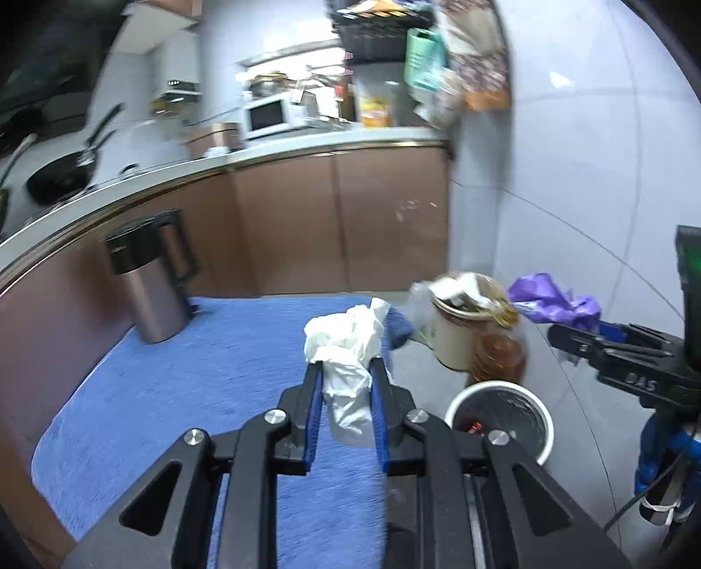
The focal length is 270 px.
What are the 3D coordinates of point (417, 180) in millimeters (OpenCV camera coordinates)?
(279, -448, 966)

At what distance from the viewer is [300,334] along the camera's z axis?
448mm

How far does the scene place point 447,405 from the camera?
0.788 metres

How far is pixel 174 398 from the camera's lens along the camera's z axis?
1.077ft

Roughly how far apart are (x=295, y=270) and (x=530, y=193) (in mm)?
1011

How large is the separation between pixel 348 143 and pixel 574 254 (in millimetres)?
852

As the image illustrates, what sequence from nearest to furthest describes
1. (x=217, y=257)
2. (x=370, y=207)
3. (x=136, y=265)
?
1. (x=136, y=265)
2. (x=217, y=257)
3. (x=370, y=207)

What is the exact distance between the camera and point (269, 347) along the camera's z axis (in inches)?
16.61

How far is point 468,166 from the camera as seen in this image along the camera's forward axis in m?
0.751

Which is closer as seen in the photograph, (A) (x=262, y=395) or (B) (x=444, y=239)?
(A) (x=262, y=395)

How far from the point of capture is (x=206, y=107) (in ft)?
4.156

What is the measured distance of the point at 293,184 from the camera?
1027mm

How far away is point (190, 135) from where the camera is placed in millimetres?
1135

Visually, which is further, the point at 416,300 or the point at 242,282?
the point at 242,282

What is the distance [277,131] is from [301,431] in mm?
1672

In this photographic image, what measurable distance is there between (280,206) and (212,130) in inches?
26.59

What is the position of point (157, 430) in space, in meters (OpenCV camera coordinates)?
(-0.271, 0.193, 0.276)

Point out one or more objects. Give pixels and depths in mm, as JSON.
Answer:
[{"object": "crumpled white tissue", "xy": [348, 350], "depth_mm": 120}, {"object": "blue mat", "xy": [197, 381], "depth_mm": 362}, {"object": "amber bottle", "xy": [497, 357], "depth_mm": 664}, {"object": "white-rimmed round bin", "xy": [500, 420], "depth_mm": 542}, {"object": "black handle", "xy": [191, 254], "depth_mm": 466}, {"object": "purple wrapper", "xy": [552, 302], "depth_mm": 162}]
